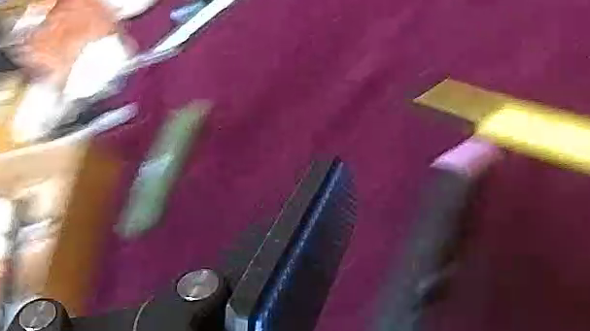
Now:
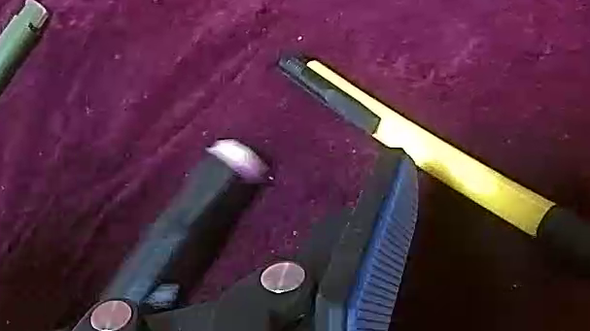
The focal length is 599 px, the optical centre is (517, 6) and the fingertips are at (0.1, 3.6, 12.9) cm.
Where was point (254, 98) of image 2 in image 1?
[401, 133]
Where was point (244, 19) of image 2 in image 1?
[368, 77]
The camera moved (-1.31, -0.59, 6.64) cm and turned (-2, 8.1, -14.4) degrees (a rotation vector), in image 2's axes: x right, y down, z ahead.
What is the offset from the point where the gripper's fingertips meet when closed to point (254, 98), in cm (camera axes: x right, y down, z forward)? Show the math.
Match in image 1: (401, 133)
Lens distortion: too large to triangulate
Estimated depth: about 19.9 cm
Right of the camera: about -9.5 cm
Down from the camera: about 3.3 cm
From the fingertips = (right, down, depth) - fingertips = (-9.5, 3.3, 19.9) - (0.1, 3.6, 12.9) = (-9.6, -0.3, 7.0) cm
If I closed now, would that point be between the fingertips? no
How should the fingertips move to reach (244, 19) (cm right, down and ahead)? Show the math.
Match in image 1: (368, 77)
Lens distortion: too large to triangulate
Estimated depth: about 22.4 cm
Right of the camera: about -11.1 cm
Down from the camera: about 0.5 cm
From the fingertips = (right, down, depth) - fingertips = (-11.1, 0.5, 22.4) - (0.1, 3.6, 12.9) = (-11.2, -3.1, 9.5) cm
If I closed now, would that point be between the fingertips? no
